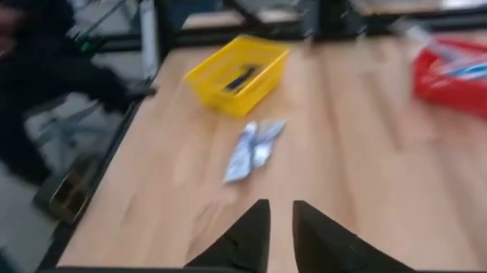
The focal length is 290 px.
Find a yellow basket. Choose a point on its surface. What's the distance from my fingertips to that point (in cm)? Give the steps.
Where the fingertips would meet: pixel (286, 210), depth ≈ 10.9 cm
Yellow basket: pixel (250, 51), depth ≈ 52.6 cm
Ahead = object depth − fingertip depth = 52.6 − 10.9 = 41.7 cm
Right of the fingertips ≈ -2.6 cm
Down from the fingertips ≈ -22.0 cm
Straight-line distance = √(ahead² + right² + down²) = √(41.7² + (-2.6)² + (-22.0)²) = 47.2 cm
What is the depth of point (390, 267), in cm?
5.9
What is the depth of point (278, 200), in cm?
35.0
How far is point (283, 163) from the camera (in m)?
0.39
